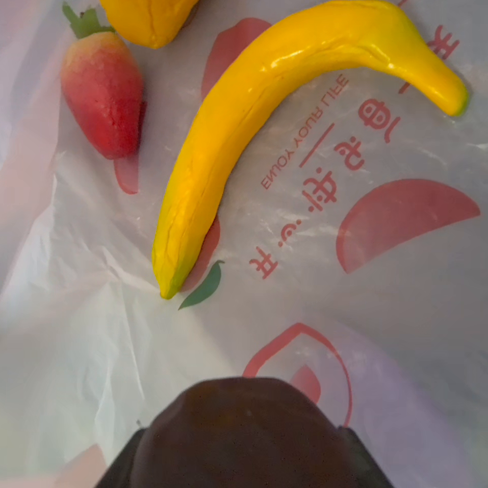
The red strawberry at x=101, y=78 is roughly 5.2cm across.
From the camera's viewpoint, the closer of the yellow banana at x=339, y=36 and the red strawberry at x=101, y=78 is the yellow banana.
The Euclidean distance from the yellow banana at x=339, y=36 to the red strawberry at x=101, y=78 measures 14.4cm.
